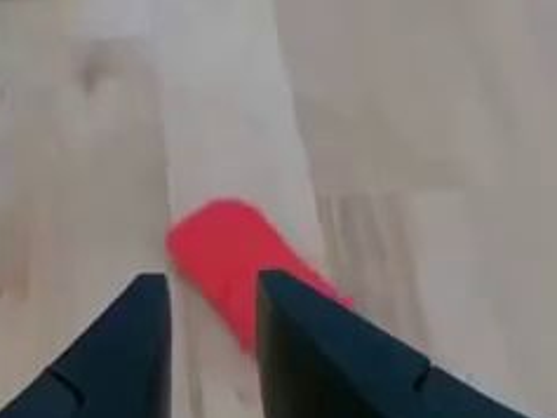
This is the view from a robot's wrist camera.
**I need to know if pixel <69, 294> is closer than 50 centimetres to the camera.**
Yes.

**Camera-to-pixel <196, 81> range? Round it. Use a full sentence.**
The z-distance from the camera to pixel <196, 81> is 28 centimetres.

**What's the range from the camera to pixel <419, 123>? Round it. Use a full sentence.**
Pixel <419, 123> lies at roughly 28 centimetres from the camera.

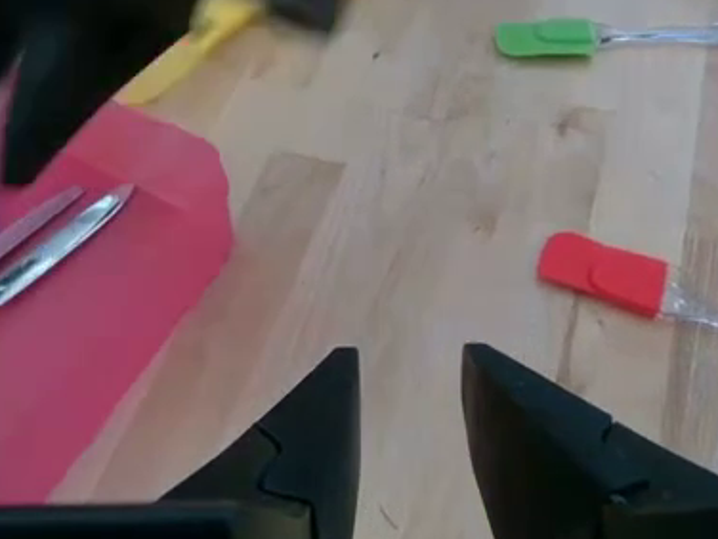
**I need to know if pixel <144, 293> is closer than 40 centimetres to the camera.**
Yes.

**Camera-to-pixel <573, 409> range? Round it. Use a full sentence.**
The z-distance from the camera to pixel <573, 409> is 8 centimetres.

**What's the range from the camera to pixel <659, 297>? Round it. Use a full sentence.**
Pixel <659, 297> lies at roughly 30 centimetres from the camera.

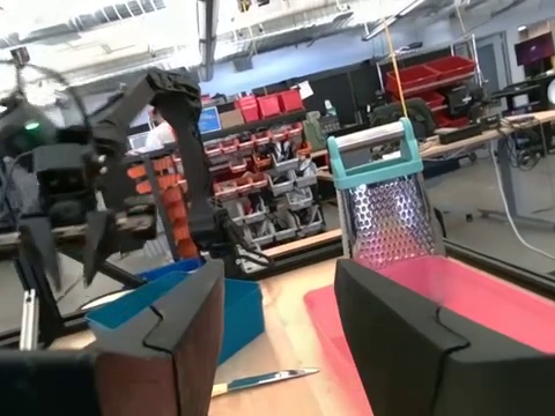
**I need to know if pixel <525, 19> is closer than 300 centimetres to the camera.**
No.

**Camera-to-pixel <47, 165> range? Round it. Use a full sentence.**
The z-distance from the camera to pixel <47, 165> is 36 centimetres.

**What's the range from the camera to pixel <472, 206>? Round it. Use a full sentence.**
Pixel <472, 206> lies at roughly 316 centimetres from the camera.

